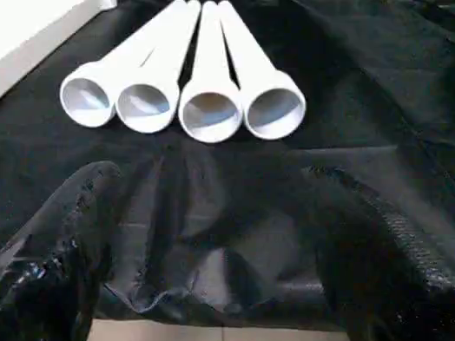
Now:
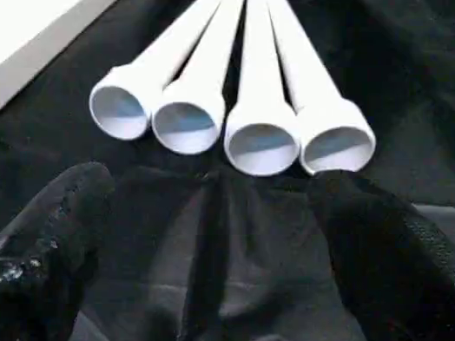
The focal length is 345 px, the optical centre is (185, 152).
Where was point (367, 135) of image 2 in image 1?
[297, 96]
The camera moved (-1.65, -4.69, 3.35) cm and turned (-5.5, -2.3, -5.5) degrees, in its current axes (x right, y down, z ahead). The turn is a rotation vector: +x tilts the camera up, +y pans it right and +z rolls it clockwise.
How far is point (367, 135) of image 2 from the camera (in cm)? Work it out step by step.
In image 1: (297, 96)
Lens distortion: small
With the camera's turn undone = (297, 96) rotated by (5.5, 2.3, 5.5) degrees = (322, 72)
Disparity in y = 72 − 135 = -63 px
Pixels from centre = 72 − 152 = -80 px
Depth = (focal length × move down − pixels from centre × move ahead) ÷ disparity = (345 × (-4.69) − (-80) × 3.35) ÷ (-63) = (-1618.05 − (-268)) ÷ (-63) = -1350.05 ÷ (-63) = 21.4 cm
